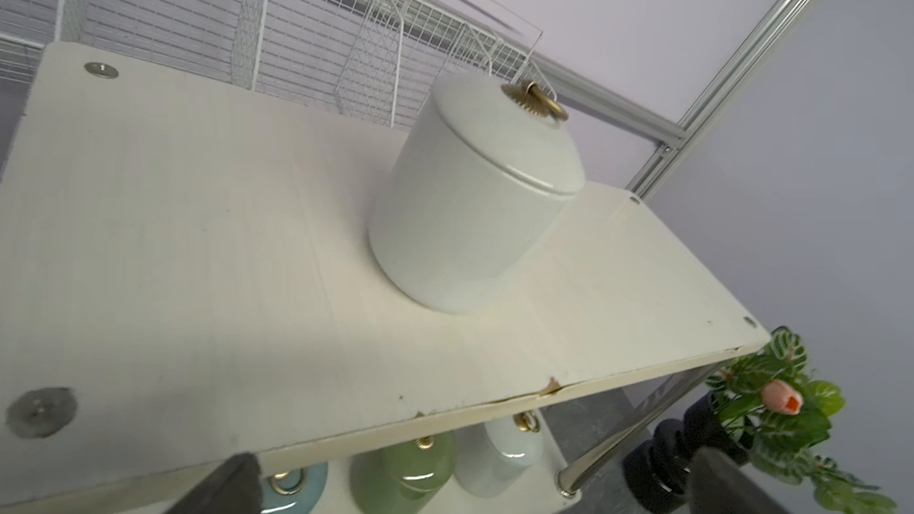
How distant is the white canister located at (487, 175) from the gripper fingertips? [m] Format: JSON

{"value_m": 0.092}

